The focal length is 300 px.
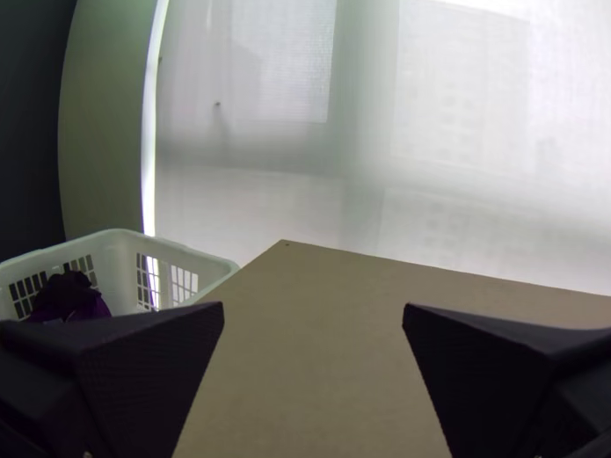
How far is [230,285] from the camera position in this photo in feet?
1.38

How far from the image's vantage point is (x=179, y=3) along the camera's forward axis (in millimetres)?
589

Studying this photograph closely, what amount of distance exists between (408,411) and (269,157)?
542 mm

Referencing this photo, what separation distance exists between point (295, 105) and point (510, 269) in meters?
0.56

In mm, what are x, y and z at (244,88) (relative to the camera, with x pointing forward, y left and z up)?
(605, 134, 308)

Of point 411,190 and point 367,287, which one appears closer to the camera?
point 367,287

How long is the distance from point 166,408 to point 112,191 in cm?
92.4

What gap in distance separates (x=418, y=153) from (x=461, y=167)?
91mm

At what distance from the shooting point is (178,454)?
6.25 inches

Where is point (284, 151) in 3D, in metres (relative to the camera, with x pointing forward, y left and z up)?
(0.617, 0.044, 0.161)

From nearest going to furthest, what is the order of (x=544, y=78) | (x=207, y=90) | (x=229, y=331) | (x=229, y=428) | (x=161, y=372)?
(x=161, y=372) < (x=229, y=428) < (x=229, y=331) < (x=544, y=78) < (x=207, y=90)

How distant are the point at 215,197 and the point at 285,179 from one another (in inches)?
7.15

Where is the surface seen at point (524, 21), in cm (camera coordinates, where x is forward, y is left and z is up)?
(38.5, -44.4, 43.0)

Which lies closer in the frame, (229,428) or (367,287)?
(229,428)

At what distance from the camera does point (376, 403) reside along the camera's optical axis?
0.746 ft

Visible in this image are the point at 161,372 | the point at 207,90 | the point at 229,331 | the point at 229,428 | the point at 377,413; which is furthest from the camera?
the point at 207,90

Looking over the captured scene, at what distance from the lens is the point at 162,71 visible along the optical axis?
653 millimetres

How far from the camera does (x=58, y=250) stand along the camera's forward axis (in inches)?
18.91

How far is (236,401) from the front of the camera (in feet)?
0.73

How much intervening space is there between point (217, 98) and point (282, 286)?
460 mm

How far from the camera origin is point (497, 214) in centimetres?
51.4

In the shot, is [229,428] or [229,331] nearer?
[229,428]

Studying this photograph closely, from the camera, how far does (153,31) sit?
2.020ft
